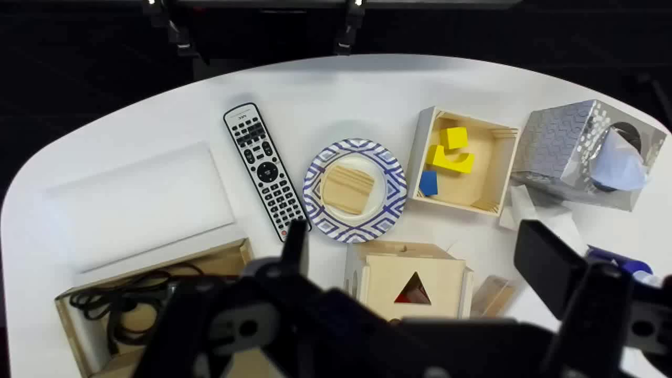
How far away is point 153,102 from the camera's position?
538mm

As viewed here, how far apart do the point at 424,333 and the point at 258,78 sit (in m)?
0.524

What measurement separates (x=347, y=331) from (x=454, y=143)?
53.7cm

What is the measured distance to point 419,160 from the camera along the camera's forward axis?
22.38 inches

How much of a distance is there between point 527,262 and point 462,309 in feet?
1.262

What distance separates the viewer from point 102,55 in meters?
1.290

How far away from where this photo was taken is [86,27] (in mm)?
1271

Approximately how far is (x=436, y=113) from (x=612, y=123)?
0.226 metres

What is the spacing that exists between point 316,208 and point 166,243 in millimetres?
225

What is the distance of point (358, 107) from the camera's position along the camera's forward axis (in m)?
0.582

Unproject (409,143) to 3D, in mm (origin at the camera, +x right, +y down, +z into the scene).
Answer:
(109, -74, 599)

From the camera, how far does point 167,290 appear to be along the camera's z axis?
1.857 ft

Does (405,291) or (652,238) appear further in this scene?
(652,238)

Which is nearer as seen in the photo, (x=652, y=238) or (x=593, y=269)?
(x=593, y=269)

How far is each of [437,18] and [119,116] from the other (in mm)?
1168

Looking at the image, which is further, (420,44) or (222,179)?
(420,44)

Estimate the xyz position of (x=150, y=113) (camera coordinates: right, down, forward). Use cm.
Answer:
(-26.3, -10.8, 53.9)

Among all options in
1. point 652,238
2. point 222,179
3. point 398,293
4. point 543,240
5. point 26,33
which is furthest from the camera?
point 26,33

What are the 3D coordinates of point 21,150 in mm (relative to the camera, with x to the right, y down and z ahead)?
(-1076, -136, 1305)

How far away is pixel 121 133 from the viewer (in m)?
0.537

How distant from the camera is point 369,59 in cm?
57.9

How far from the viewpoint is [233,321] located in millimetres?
109

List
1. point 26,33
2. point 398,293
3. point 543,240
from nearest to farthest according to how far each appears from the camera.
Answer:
1. point 543,240
2. point 398,293
3. point 26,33
